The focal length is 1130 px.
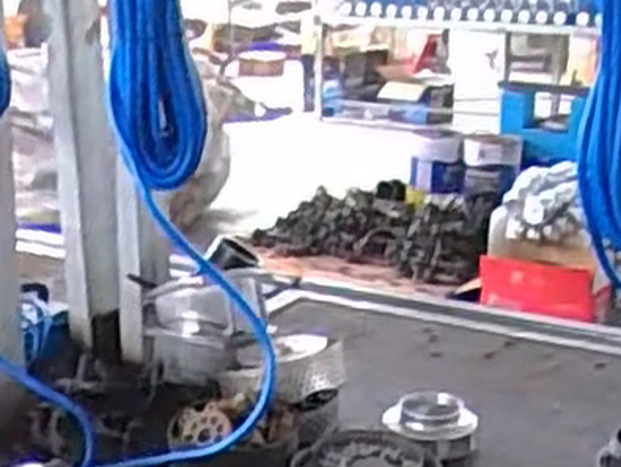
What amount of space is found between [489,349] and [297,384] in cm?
40.7

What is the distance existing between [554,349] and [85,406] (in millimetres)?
618

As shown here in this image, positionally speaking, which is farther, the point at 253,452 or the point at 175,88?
the point at 253,452

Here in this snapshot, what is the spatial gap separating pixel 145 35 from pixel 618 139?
0.367m

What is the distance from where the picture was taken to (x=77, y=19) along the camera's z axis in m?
1.348

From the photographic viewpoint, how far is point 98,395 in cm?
119.0

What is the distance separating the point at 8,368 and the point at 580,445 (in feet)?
1.953

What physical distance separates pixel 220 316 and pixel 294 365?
14.3cm

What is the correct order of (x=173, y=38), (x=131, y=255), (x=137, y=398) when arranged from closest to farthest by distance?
1. (x=173, y=38)
2. (x=137, y=398)
3. (x=131, y=255)

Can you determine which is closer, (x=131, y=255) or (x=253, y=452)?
(x=253, y=452)

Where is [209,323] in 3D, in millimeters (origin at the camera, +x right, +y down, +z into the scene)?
(-112, 100, 1272)

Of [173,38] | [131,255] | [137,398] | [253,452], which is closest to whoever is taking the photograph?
[173,38]

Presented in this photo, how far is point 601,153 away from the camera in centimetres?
77.3

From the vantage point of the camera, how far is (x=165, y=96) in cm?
92.8

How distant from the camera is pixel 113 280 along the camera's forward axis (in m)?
1.406

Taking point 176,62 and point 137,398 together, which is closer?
point 176,62

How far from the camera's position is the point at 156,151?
0.989m

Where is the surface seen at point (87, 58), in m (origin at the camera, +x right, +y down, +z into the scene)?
(-0.265, -0.207, 1.377)

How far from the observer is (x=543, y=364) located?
1439mm

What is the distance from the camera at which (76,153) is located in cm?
142.4

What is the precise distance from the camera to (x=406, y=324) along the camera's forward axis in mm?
1592

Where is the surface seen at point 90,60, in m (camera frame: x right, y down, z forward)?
(-0.260, -0.205, 1.375)

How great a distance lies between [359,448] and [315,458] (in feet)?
0.158
